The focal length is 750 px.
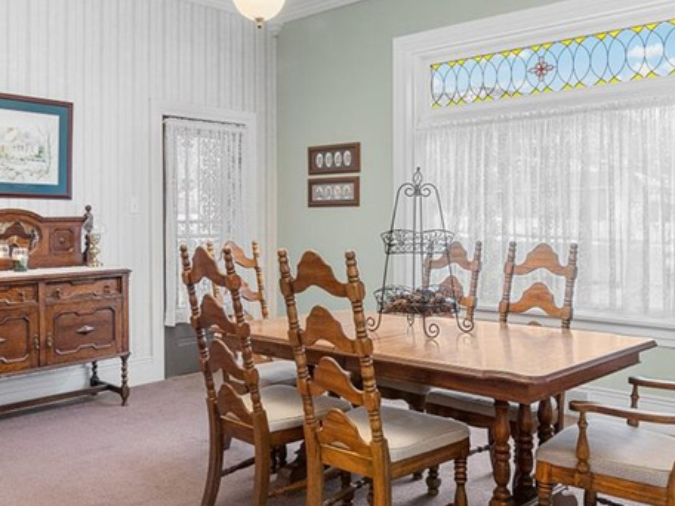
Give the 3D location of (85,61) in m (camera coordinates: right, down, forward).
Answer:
(-1.78, -1.35, 5.18)

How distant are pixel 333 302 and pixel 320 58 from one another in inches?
79.3

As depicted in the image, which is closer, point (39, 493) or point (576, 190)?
point (39, 493)

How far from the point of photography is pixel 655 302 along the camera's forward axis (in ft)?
14.3

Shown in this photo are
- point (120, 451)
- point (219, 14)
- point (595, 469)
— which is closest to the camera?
point (595, 469)

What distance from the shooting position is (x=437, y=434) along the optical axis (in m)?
2.67

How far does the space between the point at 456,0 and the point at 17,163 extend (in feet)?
10.5

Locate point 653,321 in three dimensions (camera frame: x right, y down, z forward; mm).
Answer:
(1823, 397, 4353)

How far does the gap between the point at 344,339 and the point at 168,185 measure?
3.64 meters

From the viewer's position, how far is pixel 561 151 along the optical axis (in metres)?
4.72

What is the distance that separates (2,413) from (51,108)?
2.01 metres

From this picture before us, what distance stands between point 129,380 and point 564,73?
12.1ft

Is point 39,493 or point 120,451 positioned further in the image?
point 120,451

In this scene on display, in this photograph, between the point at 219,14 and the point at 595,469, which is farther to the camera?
the point at 219,14

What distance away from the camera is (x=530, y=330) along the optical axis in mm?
3357

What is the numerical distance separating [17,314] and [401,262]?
265 centimetres

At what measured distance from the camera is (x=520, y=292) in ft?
16.2

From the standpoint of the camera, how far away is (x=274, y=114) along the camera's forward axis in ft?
21.3

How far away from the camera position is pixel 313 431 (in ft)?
8.76

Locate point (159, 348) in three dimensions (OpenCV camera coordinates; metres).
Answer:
(-1.37, 0.73, 5.68)

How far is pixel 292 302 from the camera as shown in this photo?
2518 millimetres

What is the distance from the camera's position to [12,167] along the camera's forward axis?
481 centimetres

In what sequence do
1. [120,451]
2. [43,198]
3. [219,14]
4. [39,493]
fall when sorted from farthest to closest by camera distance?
[219,14] → [43,198] → [120,451] → [39,493]
